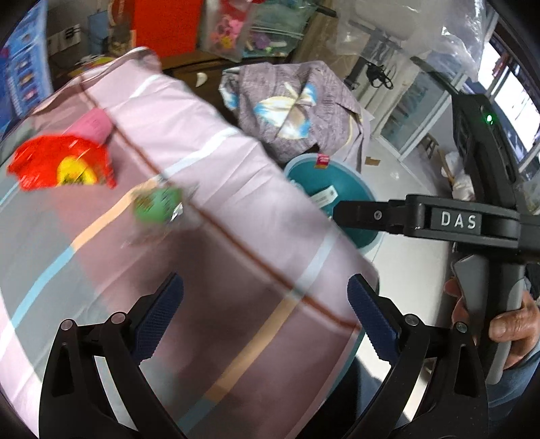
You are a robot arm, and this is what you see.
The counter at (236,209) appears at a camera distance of 22.8 centimeters.
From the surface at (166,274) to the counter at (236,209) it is 10.2 centimeters.
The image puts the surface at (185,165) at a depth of 24.7 centimeters.
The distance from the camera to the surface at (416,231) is 7.5 centimeters.
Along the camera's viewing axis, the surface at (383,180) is 123.2 centimeters out.
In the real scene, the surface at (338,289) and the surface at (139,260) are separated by 21.1 centimeters, point to point.
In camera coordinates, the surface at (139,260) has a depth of 17.6 centimeters.
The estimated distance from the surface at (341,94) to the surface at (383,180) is 95.2 centimeters.
